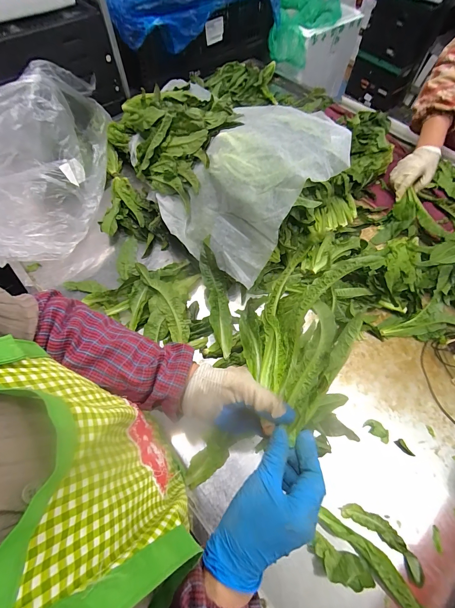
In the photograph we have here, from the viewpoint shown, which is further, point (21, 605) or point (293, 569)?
point (293, 569)

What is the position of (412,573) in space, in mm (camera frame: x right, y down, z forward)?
(271, 394, 412)

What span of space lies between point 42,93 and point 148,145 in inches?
8.67

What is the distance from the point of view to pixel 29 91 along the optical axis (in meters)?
0.57

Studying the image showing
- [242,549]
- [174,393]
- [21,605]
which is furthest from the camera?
[174,393]

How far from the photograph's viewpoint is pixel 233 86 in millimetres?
1044

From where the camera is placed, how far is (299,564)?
1.424ft

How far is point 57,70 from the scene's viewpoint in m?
0.62

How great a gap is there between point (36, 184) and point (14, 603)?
64.7 cm

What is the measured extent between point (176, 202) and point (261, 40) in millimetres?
931

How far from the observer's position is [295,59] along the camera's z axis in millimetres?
1110

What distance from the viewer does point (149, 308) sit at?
0.58 meters

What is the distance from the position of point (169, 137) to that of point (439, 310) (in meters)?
0.69

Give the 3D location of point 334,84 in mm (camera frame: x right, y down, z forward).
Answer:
(504, -1030, 1320)

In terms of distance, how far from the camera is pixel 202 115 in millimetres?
615

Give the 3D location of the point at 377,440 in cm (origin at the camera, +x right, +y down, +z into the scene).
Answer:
(26.8, 24.3, 50.3)

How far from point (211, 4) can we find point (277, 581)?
55.41 inches

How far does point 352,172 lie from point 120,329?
62.5cm

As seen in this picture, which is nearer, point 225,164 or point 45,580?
point 45,580

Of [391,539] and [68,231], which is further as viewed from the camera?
[68,231]

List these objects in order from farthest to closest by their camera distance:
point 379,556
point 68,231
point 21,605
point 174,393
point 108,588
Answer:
1. point 68,231
2. point 379,556
3. point 174,393
4. point 108,588
5. point 21,605

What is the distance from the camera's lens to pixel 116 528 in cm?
20.4

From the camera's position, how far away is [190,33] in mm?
868
